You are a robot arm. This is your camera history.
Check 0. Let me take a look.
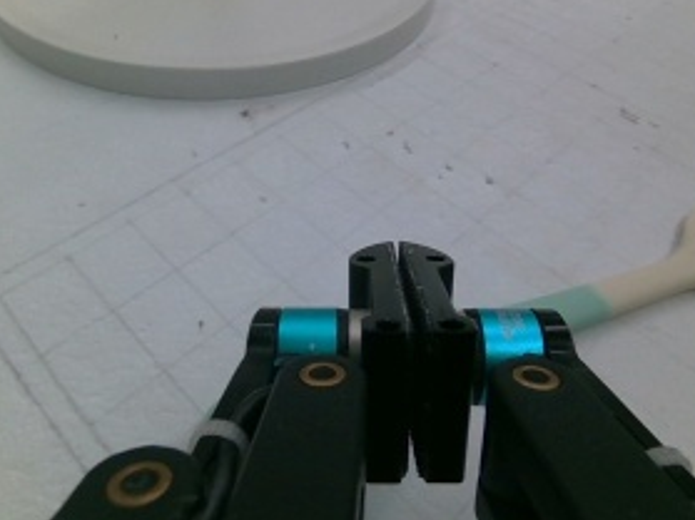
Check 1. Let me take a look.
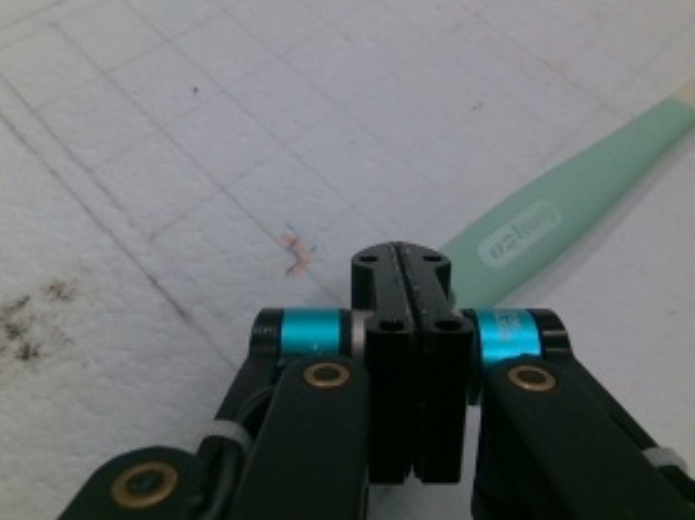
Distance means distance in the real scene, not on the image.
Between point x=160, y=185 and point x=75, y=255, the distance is 0.025 m.
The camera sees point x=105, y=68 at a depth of 0.141 m.
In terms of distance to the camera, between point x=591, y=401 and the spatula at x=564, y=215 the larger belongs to the spatula at x=564, y=215.
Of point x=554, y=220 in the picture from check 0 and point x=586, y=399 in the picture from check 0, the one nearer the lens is point x=586, y=399 in the picture from check 0.
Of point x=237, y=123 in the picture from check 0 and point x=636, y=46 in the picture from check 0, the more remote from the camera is point x=636, y=46 in the picture from check 0.
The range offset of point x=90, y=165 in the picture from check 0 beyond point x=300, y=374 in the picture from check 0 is 0.105 m.
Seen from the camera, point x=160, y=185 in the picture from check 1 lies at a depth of 0.126 m.
